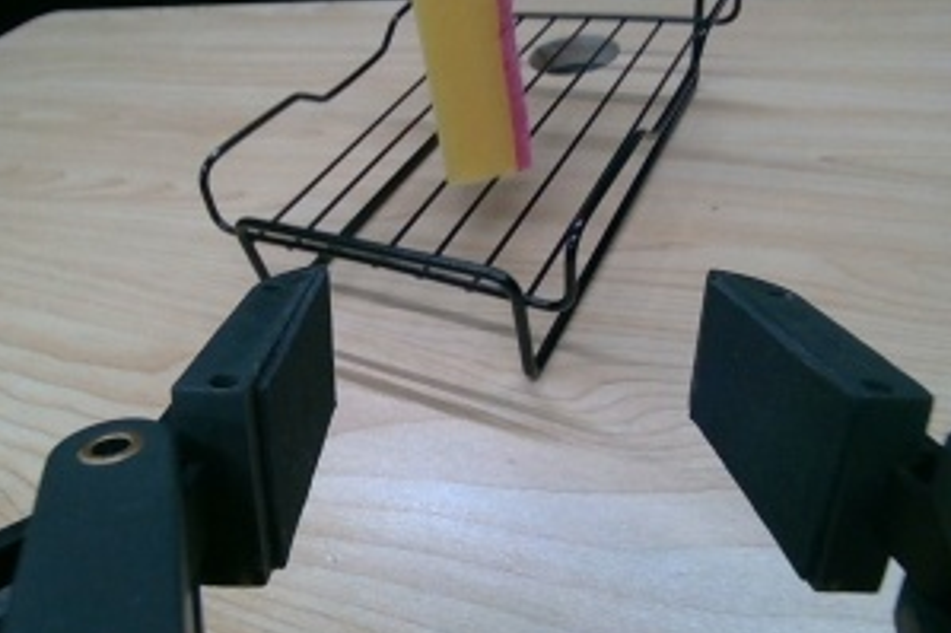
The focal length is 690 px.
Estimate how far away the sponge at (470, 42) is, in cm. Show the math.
True span ≈ 2.8 cm
Edges: (423, 50), (514, 35)
Apparent span = sqrt((514 - 423)^2 + (50 - 35)^2) = 92 px
Distance = focal length * true span / apparent span = 690 * 2.8 / 92 = 21.0 cm
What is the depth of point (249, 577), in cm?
7.3
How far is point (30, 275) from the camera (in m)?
0.32
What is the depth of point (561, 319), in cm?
23.3
